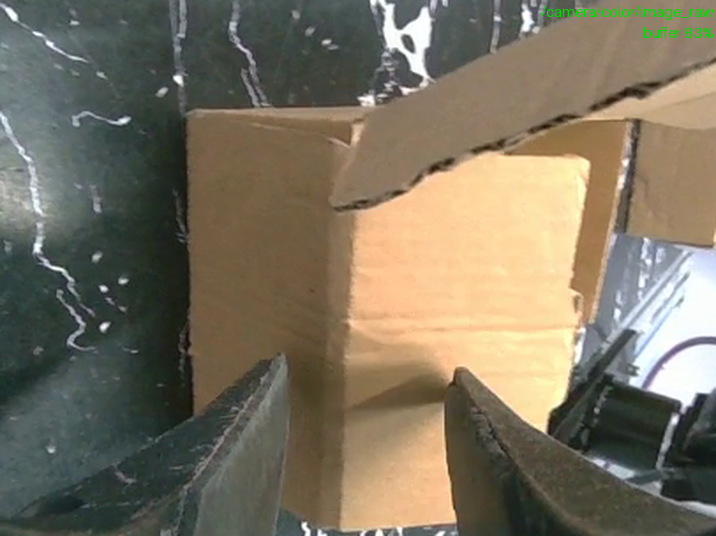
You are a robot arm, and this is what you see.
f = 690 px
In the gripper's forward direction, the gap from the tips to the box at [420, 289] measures 0.009 m.
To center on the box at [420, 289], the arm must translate right.
